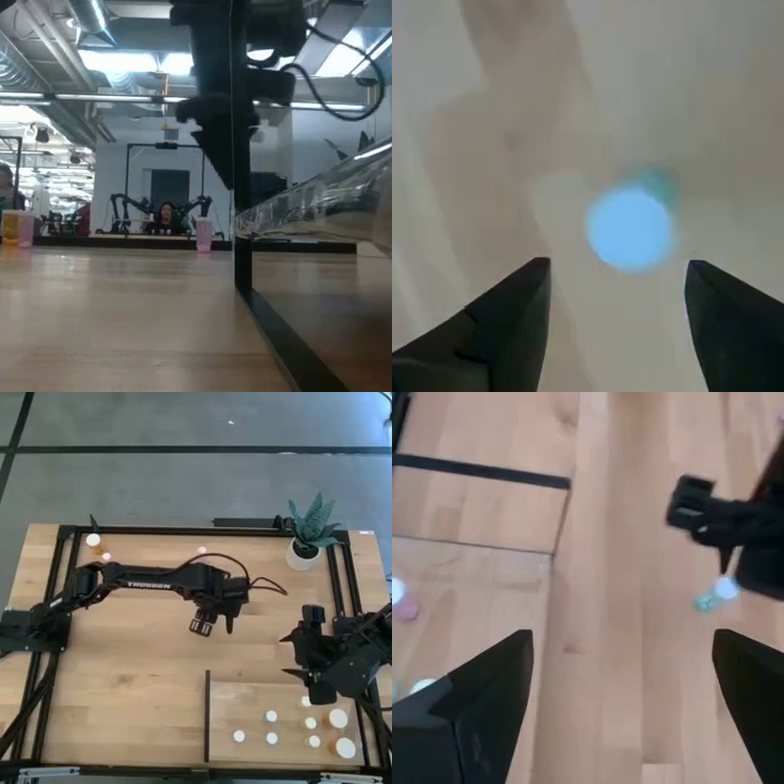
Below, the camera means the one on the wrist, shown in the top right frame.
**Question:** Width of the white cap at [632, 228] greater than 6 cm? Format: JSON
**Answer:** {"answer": false}

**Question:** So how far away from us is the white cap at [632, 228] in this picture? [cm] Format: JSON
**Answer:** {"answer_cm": 13.3}

